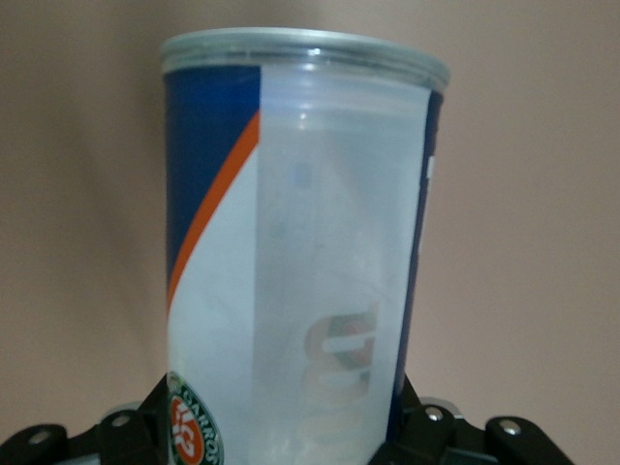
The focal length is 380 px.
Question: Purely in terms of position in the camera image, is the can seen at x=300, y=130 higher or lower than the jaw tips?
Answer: Higher

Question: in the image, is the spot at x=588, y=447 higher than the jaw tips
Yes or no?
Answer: No

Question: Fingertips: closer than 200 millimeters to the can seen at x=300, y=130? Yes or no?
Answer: Yes

